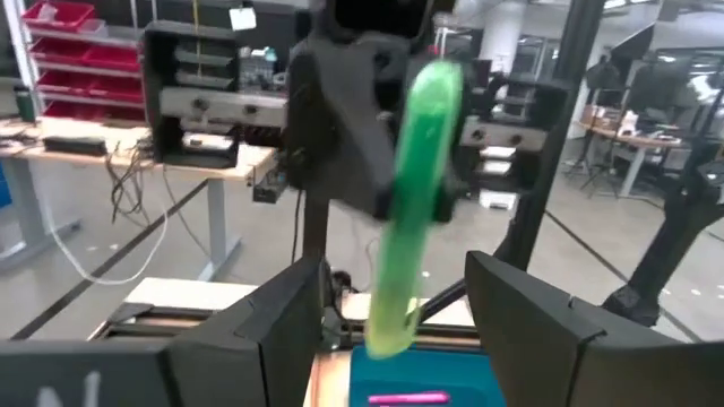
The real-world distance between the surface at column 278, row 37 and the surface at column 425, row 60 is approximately 475 centimetres.
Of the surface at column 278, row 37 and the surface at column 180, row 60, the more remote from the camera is the surface at column 278, row 37.
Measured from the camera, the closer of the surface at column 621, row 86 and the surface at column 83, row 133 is the surface at column 83, row 133.
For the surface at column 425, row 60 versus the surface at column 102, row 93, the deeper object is the surface at column 102, row 93.
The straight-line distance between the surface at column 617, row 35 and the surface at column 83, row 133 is 556 centimetres.
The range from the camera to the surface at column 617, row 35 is 448 centimetres.
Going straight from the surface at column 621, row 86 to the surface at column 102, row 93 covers 630 centimetres.
